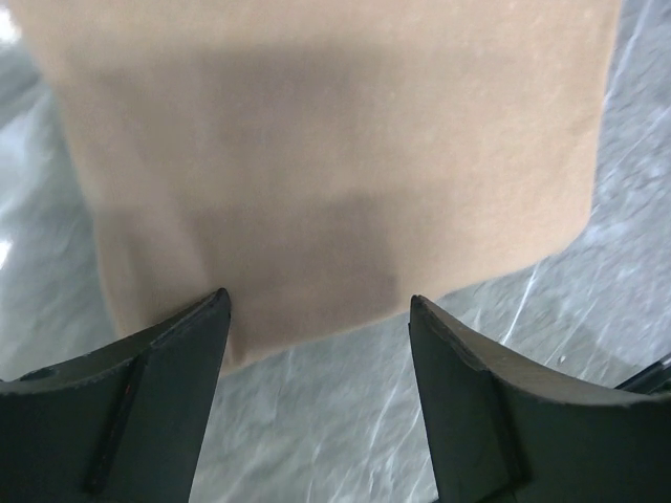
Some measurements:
[request] From the camera's viewpoint, is the spot at pixel <653, 469> closer in than the spot at pixel <299, 319>? Answer in JSON.
[reply] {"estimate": true}
[request] Which of these is closer to the viewer: the spot at pixel <379, 68> or the spot at pixel <469, 467>? Answer in JSON.
[reply] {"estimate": "spot at pixel <469, 467>"}
[request] How far off is the spot at pixel <147, 237> from whoever took this picture in inches? A rough figure will do. Answer in JSON.
[reply] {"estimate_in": 5}
